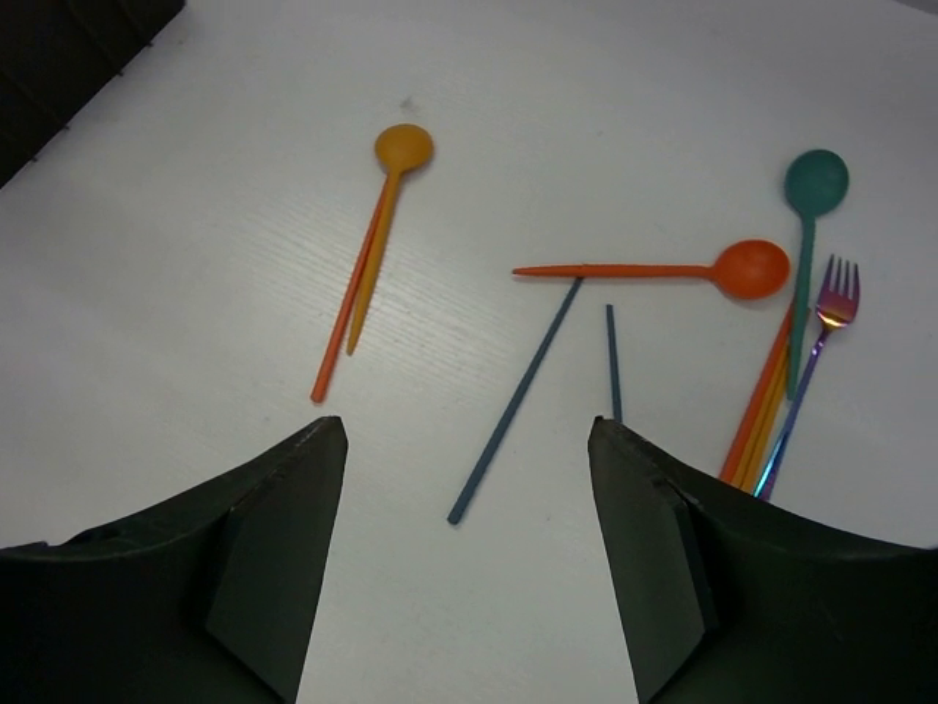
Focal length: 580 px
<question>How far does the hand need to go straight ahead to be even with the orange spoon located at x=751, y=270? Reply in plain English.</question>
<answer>That'd be 19.5 cm.</answer>
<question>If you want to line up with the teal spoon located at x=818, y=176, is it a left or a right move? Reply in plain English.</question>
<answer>I'd say right.</answer>
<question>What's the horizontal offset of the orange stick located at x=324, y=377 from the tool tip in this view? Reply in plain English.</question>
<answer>Estimate: 8.8 cm left.</answer>
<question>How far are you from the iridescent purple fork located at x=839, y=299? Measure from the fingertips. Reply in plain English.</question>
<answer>It measures 31.8 cm.</answer>
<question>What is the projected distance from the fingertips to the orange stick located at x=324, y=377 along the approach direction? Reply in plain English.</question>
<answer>Looks like 14.2 cm.</answer>
